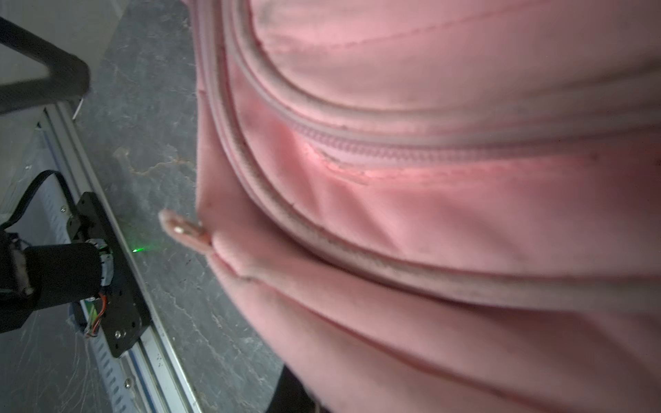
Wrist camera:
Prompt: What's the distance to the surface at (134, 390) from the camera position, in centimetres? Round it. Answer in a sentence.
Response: The surface at (134, 390) appears at a camera distance of 27 cm.

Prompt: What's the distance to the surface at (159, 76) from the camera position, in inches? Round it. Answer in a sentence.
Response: Looking through the camera, the surface at (159, 76) is about 11 in away.

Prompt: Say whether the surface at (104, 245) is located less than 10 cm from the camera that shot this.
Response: No

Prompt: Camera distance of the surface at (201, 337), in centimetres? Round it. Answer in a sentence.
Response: The surface at (201, 337) has a depth from the camera of 23 cm.

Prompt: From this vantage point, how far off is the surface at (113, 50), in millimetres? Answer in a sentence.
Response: Looking through the camera, the surface at (113, 50) is about 329 mm away.

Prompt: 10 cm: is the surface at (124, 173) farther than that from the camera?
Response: Yes

